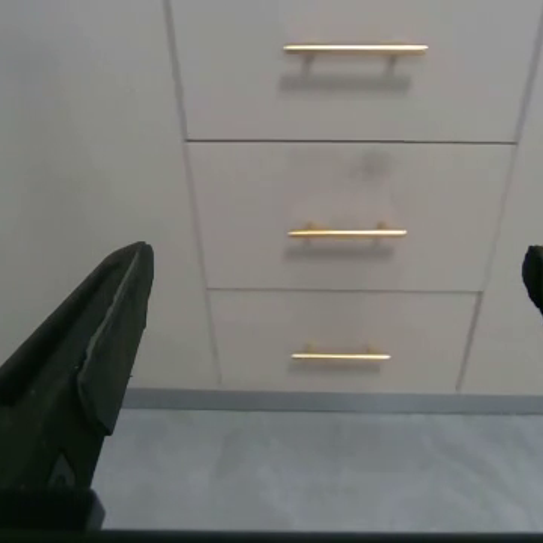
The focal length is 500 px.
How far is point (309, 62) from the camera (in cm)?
53.8
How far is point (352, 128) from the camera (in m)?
0.580
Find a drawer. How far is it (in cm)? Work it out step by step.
Position in the image: (266, 92)
Edges: (180, 70), (527, 70)
Size in the image = 527 - 180 = 347 px
Physical size ≈ 38.2 cm
Distance from the camera = focal length × physical size / size in the image = 500 × 38.2 / 347 = 55.0 cm
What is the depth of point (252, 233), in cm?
66.8
